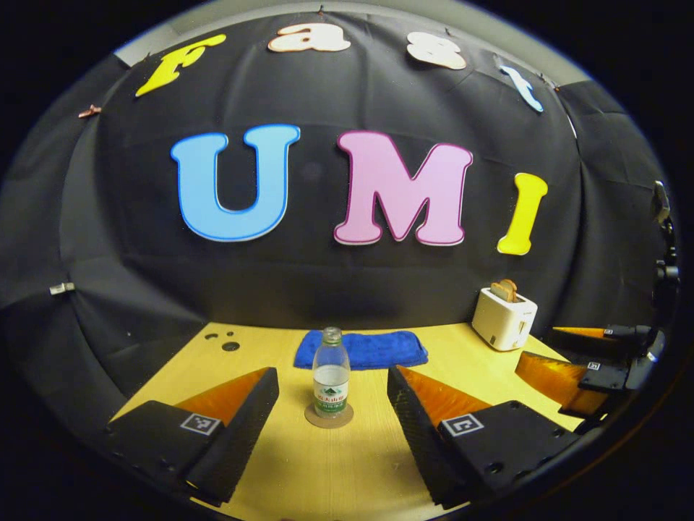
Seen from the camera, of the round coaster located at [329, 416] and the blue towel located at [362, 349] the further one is the blue towel.
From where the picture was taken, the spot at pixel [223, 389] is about 9 centimetres away.
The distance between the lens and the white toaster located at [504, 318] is 49 centimetres.
